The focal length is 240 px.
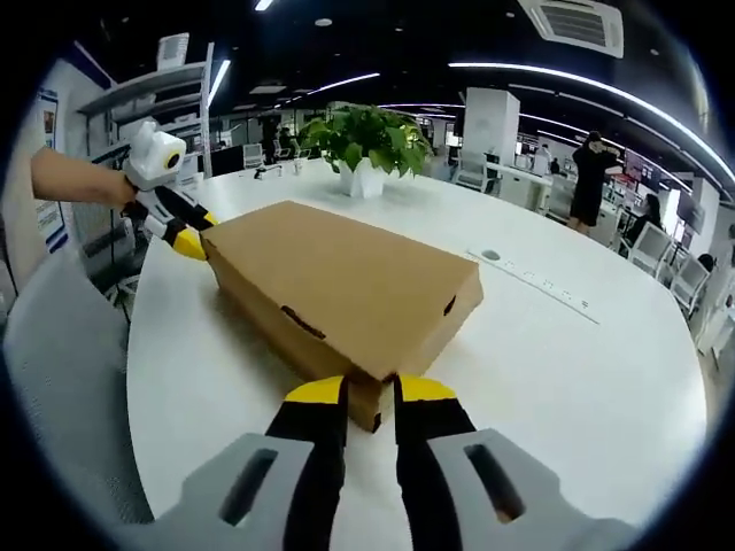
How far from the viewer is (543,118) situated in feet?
12.83

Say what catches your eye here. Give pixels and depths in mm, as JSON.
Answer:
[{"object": "white pot", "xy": [365, 181], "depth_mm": 694}]

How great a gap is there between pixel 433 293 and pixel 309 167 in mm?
1409

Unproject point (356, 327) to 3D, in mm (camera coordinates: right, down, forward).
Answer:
(-7, 32, 136)

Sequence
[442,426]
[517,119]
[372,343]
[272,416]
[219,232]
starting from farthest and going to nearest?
[517,119] > [219,232] > [272,416] > [372,343] > [442,426]

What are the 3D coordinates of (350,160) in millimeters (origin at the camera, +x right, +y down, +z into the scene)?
(-44, -282, 565)

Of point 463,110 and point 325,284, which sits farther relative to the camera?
point 463,110

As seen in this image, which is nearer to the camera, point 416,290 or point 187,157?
point 416,290

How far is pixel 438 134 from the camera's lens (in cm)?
535.3

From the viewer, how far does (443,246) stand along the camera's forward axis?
0.45m

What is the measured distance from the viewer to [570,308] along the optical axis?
0.29 meters

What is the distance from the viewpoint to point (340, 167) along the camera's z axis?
2.288 ft

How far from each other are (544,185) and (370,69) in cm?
427.3

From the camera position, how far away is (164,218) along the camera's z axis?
209 mm

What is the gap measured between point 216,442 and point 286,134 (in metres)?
6.68

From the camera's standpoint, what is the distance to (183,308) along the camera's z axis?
0.26m

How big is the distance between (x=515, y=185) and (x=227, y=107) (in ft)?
22.46

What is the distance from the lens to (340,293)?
16.3 cm
